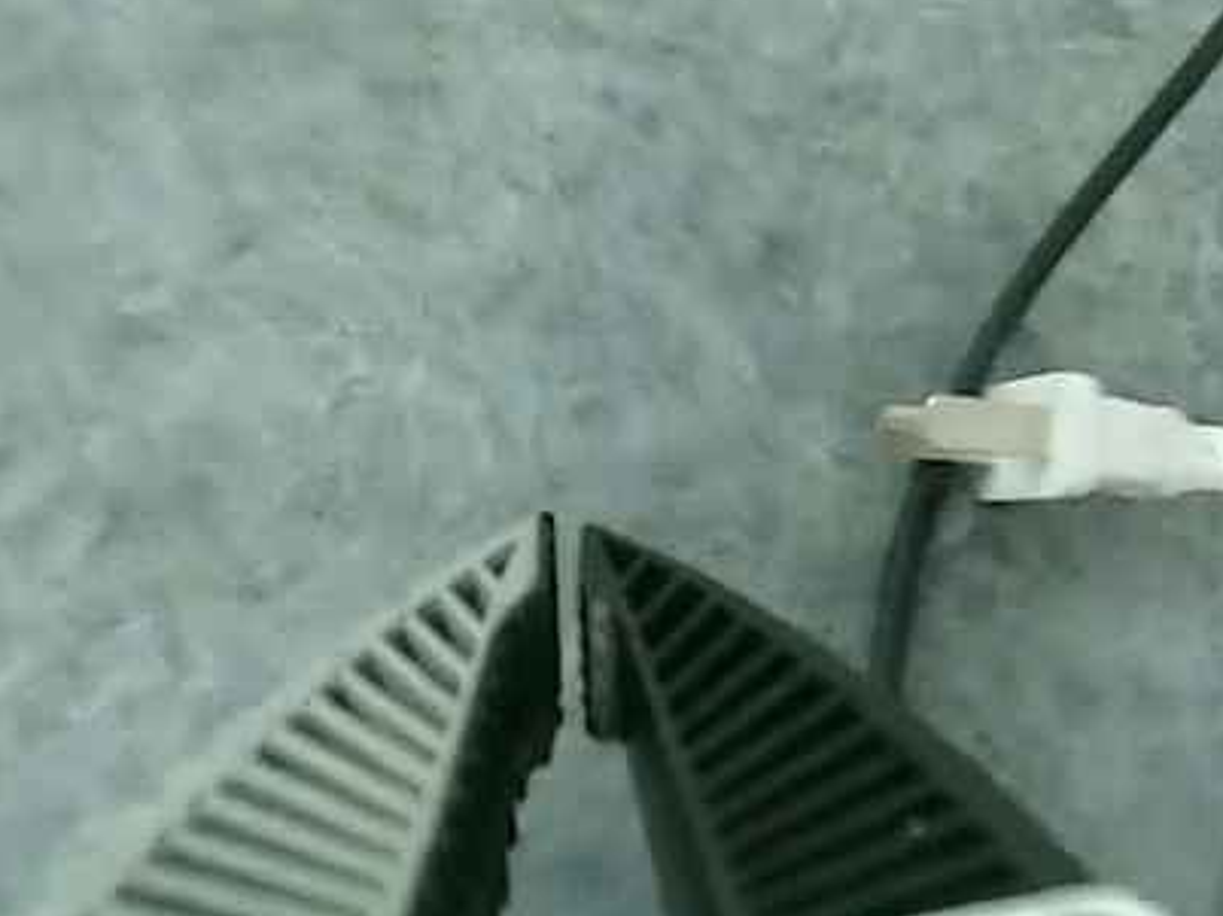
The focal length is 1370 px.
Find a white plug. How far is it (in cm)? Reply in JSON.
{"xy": [1048, 436], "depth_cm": 16.5}
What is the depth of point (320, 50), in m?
0.193
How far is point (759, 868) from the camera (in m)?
0.086
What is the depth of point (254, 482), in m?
0.164
